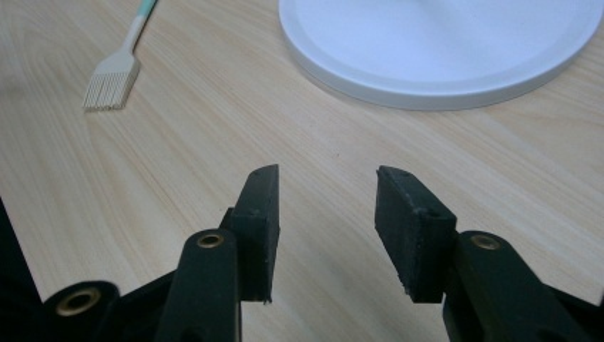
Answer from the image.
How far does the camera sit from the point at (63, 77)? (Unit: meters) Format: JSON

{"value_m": 0.244}

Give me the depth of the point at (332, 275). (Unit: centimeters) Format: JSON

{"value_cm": 14.4}

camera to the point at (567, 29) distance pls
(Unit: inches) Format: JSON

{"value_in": 7.1}

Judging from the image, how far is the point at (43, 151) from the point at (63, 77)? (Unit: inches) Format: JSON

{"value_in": 2.8}

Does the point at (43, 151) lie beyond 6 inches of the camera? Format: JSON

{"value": true}

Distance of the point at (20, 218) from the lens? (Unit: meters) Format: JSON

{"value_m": 0.184}

